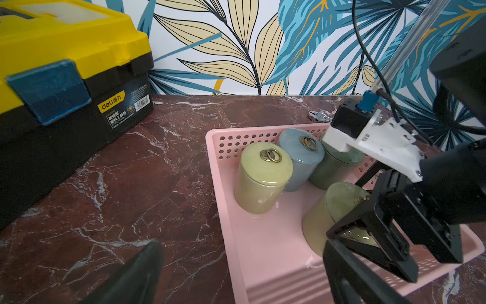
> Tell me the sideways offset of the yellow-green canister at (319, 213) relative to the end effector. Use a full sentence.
The lateral shift required before the jaws line up with the yellow-green canister at (319, 213) is 108 mm to the right.
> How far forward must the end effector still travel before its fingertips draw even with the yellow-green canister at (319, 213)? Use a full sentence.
The forward distance from the fingertips along the tool axis to the yellow-green canister at (319, 213) is 113 mm.
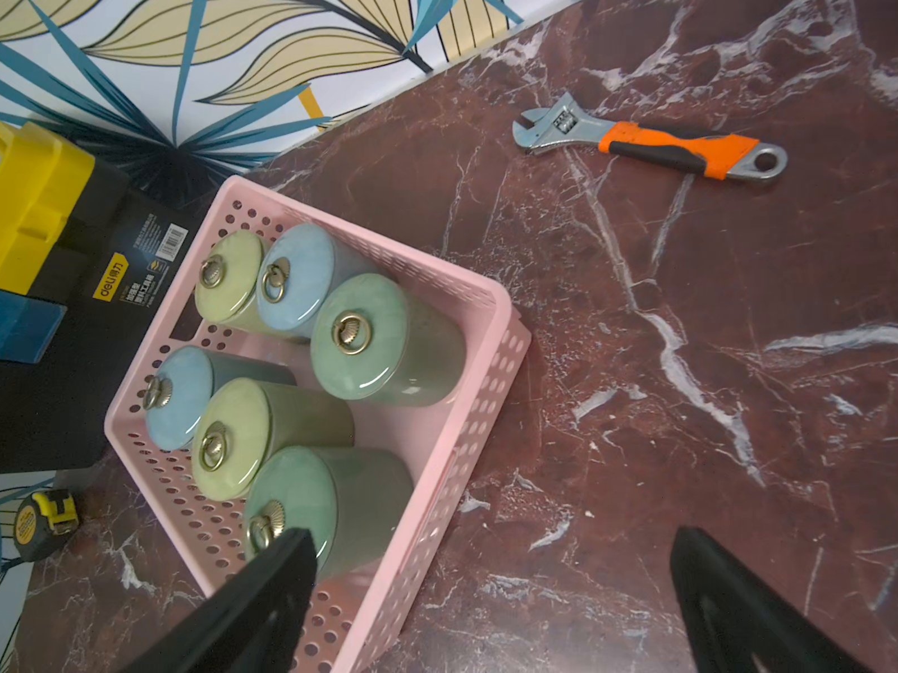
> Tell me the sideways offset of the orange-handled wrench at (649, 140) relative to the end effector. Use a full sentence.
The lateral shift required before the jaws line up with the orange-handled wrench at (649, 140) is 113 mm to the right.
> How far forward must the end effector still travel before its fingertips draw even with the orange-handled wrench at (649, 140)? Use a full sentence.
The forward distance from the fingertips along the tool axis to the orange-handled wrench at (649, 140) is 243 mm.
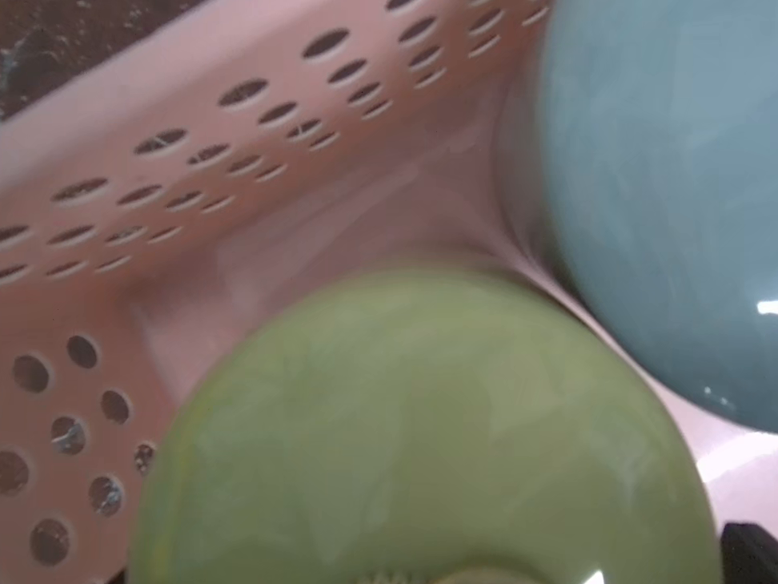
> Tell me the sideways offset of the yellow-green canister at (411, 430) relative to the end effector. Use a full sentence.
The lateral shift required before the jaws line up with the yellow-green canister is 6 mm to the left.
